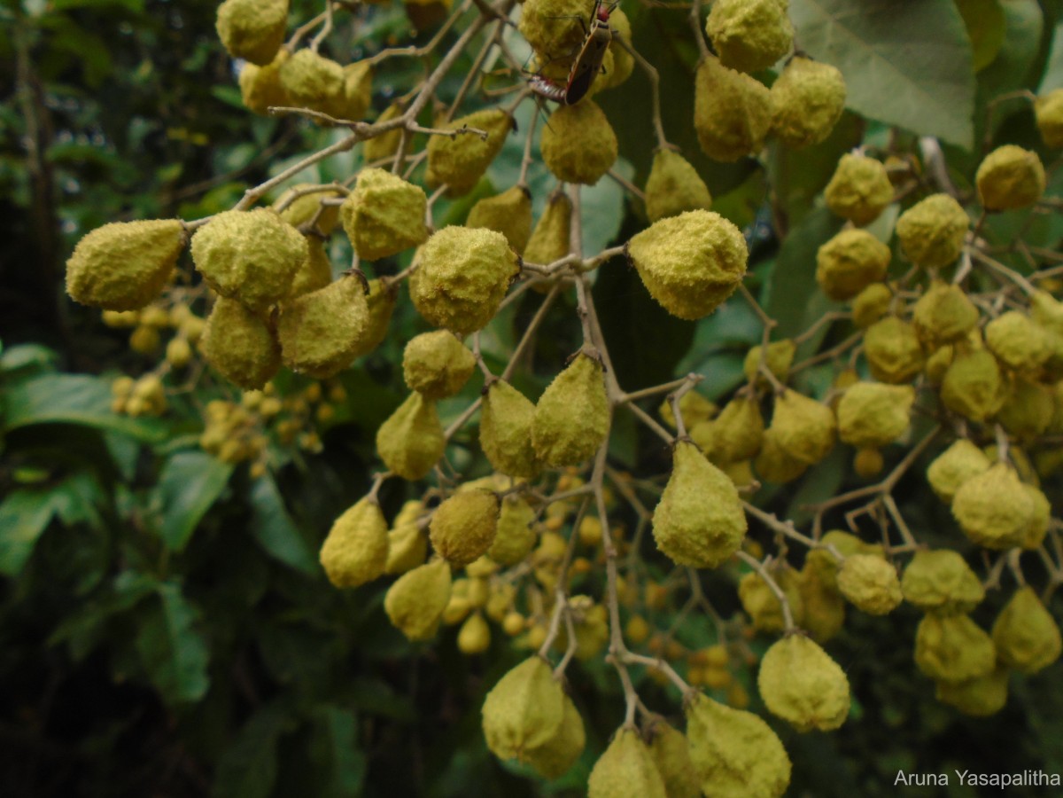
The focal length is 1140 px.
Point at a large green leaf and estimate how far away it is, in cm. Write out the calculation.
Location: (188, 493)
Edge pixels: (166, 546), (206, 453)
Size in the image = √((206 − 166)² + (546 − 453)²) = 101 px
Real size ≈ 5.7 cm
Distance = focal length × real size / size in the image = 1140 × 5.7 / 101 = 64.3 cm
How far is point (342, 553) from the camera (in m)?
0.419
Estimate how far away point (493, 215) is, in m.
0.408
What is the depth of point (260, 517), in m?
0.652
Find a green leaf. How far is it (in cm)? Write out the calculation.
Location: (174, 648)
Edge pixels: (163, 583), (184, 701)
Size in the image = √((184 − 163)² + (701 − 583)²) = 120 px
Real size ≈ 7.2 cm
Distance = focal length × real size / size in the image = 1140 × 7.2 / 120 = 68.4 cm
